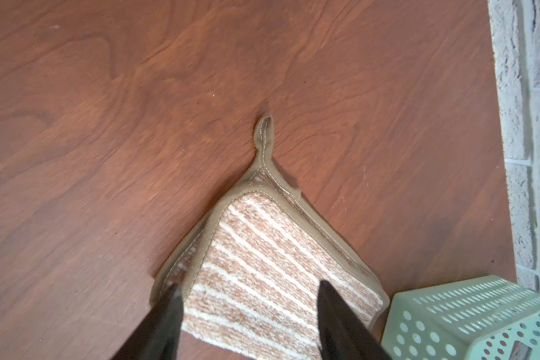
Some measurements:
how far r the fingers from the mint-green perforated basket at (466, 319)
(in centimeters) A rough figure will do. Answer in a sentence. The mint-green perforated basket is 32 centimeters away.
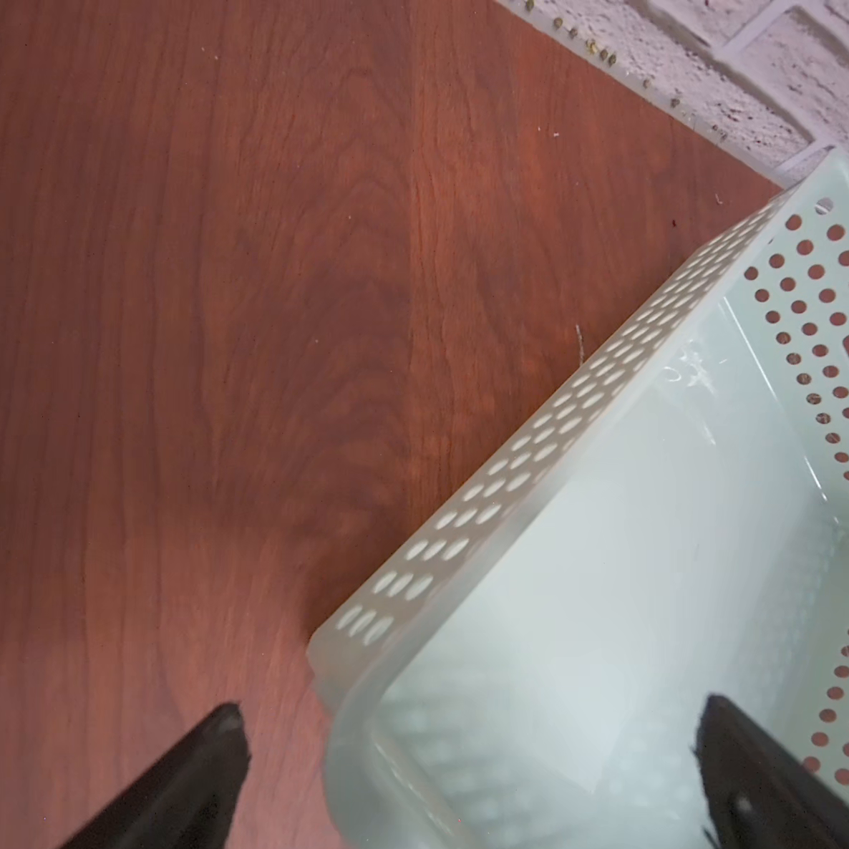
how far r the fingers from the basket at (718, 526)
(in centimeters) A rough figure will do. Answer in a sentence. The basket is 23 centimeters away.
